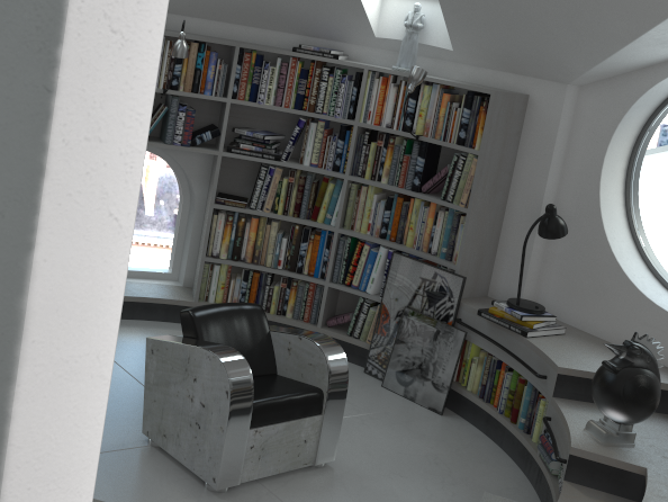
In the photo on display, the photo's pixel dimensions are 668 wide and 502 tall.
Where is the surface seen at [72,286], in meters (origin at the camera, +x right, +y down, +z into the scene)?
(-0.39, 0.05, 1.47)

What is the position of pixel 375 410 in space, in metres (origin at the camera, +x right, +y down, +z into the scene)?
(0.25, 0.98, 6.36)

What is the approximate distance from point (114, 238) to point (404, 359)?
531 centimetres

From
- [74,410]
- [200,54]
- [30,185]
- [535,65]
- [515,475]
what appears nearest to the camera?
[30,185]

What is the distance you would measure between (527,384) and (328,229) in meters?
1.79

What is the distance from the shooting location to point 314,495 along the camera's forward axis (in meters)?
5.12

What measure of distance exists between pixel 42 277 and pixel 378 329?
5.53 metres

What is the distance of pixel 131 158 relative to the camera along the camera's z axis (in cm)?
147

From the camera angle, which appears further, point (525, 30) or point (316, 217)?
point (316, 217)

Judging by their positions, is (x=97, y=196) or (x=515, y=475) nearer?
(x=97, y=196)

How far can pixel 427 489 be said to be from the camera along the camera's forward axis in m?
5.46

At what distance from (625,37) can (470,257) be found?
1801 millimetres

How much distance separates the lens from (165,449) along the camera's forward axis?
16.9 feet

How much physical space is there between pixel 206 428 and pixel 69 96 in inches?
146

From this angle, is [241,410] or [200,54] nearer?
[241,410]

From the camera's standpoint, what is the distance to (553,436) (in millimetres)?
5359

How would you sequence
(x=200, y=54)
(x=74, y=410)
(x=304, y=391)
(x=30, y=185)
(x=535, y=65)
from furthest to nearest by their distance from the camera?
(x=200, y=54)
(x=535, y=65)
(x=304, y=391)
(x=74, y=410)
(x=30, y=185)

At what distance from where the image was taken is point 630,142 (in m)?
6.35

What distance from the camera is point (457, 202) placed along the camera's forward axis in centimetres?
654

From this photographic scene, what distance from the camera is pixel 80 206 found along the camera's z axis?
4.73 feet

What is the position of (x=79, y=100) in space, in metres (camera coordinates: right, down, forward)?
(-0.36, -0.21, 1.39)

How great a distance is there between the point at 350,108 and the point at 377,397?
1946 millimetres

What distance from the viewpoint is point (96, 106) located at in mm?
1409
